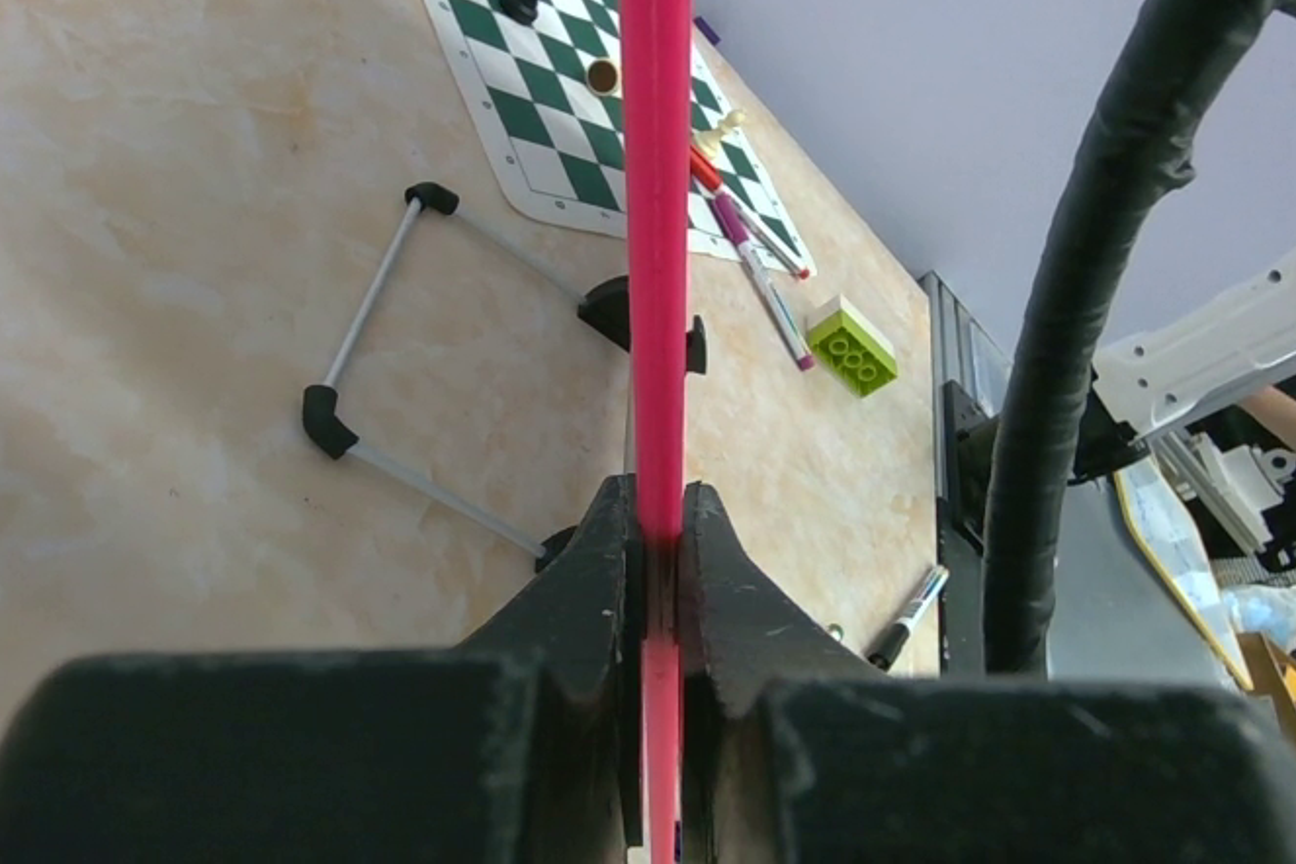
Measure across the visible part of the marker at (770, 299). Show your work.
Actual span: about 14.1 cm
Edge pixels: (717, 194), (806, 369)
Apparent span = sqrt((806 - 717)^2 + (369 - 194)^2) = 196 px
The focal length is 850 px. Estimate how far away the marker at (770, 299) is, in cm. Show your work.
Distance from the camera = focal length * actual span / apparent span = 850 * 14.1 / 196 = 61.1 cm
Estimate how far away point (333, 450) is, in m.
0.277
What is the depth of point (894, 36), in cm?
81.9
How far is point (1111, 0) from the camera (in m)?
0.759
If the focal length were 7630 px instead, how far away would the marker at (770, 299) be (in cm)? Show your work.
Distance from the camera = focal length * actual span / apparent span = 7630 * 14.1 / 196 = 548.9 cm
